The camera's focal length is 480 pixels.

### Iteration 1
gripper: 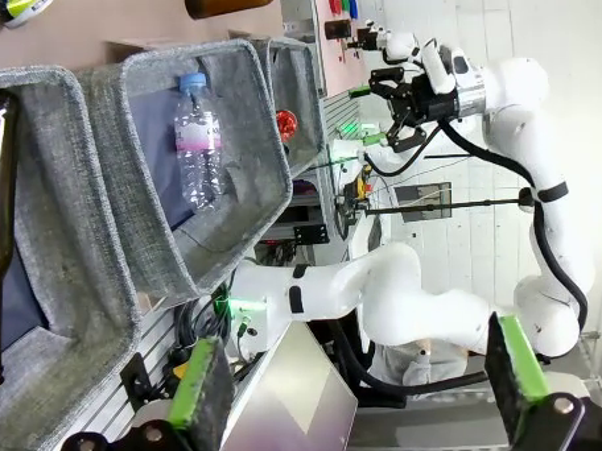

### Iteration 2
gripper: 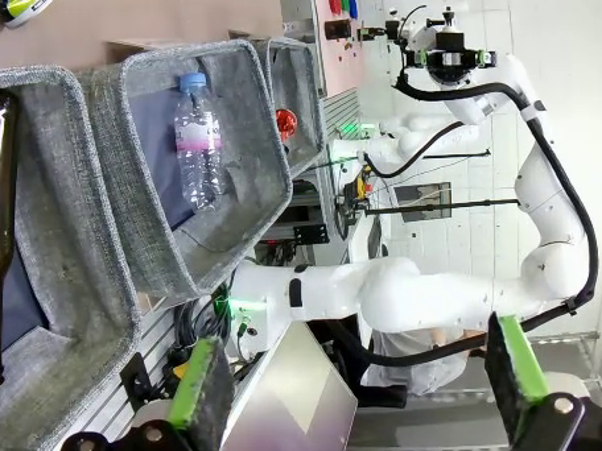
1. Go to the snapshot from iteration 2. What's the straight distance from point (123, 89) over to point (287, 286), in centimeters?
64.8 cm
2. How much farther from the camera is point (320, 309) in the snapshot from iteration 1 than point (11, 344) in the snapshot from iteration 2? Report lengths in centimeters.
62.1 cm
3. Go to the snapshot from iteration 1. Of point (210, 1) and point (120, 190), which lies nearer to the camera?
point (120, 190)
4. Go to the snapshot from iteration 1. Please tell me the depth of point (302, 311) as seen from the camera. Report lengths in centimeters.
95.0 cm
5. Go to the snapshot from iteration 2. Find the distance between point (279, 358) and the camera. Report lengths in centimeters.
111.0 cm
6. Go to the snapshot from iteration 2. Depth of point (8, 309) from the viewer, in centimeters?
31.9 cm
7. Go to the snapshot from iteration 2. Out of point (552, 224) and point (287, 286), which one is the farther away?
point (287, 286)
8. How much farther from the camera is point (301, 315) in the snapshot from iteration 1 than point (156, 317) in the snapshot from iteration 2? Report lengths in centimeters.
20.4 cm
